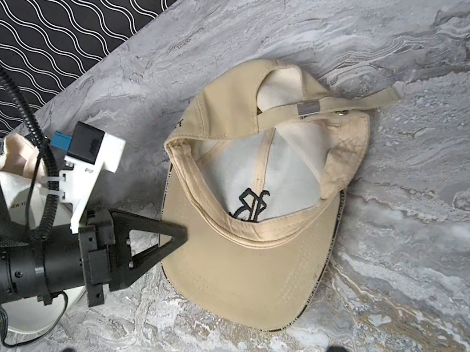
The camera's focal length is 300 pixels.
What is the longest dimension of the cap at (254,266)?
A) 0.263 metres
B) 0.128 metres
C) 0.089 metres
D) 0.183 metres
A)
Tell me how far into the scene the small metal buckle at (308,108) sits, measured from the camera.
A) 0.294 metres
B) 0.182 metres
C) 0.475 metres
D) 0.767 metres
A)
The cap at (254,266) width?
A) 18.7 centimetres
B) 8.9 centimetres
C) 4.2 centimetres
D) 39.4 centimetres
A)
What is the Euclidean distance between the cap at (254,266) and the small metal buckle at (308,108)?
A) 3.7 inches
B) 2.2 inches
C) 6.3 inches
C)
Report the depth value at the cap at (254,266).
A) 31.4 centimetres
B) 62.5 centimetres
A)
